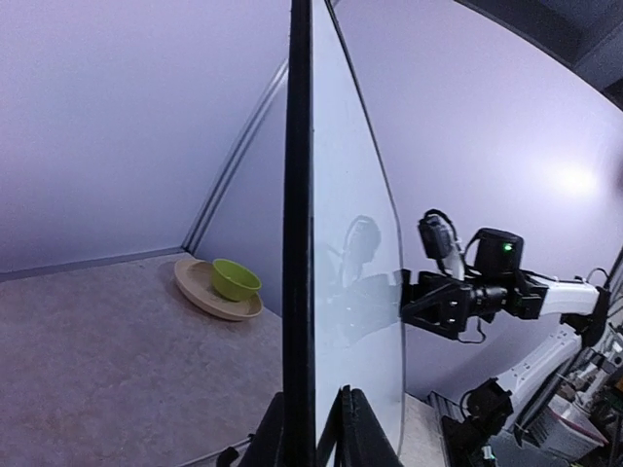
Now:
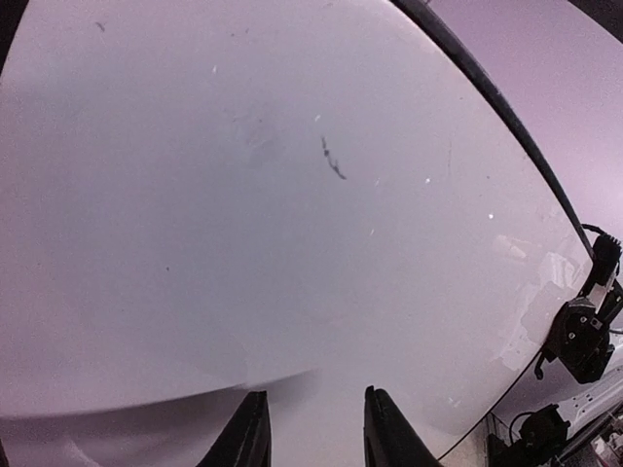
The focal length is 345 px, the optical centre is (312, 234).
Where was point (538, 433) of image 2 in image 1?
[482, 406]
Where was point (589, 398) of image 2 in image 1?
[526, 366]
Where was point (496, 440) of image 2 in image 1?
[450, 420]
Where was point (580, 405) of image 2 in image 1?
[519, 374]
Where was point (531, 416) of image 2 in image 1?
[473, 393]
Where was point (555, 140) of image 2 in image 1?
[454, 136]
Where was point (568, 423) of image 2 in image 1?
[509, 392]
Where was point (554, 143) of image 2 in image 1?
[454, 138]
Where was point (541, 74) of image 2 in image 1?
[434, 76]
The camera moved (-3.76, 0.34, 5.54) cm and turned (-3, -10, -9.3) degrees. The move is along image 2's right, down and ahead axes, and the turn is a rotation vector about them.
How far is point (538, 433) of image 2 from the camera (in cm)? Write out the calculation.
In image 1: (482, 406)
Lens distortion: too large to triangulate
Estimated depth ≈ 43.1 cm
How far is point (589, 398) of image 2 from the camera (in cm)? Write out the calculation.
In image 1: (526, 366)
Lens distortion: too large to triangulate
Estimated depth ≈ 42.1 cm
